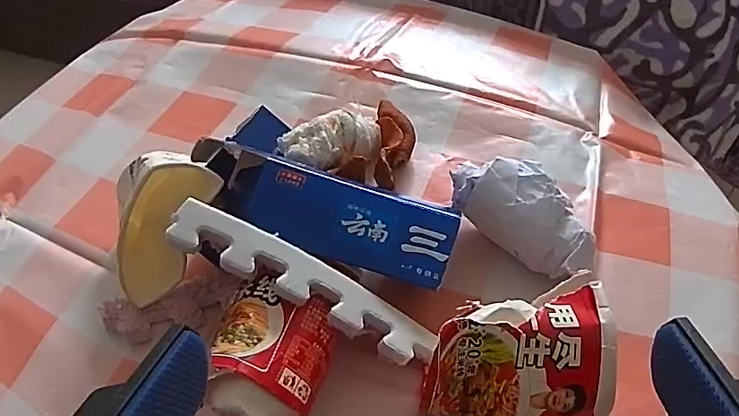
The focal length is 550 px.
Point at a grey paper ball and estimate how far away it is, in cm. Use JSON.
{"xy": [522, 211], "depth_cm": 29.4}
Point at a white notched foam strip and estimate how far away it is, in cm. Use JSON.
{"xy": [298, 279], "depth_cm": 24.0}
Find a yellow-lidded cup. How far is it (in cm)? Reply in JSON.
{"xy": [150, 229], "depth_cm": 25.0}
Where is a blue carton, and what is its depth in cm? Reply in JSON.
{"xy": [352, 220], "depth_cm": 26.7}
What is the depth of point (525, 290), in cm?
30.7
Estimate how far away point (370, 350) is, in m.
0.27
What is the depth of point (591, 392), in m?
0.22
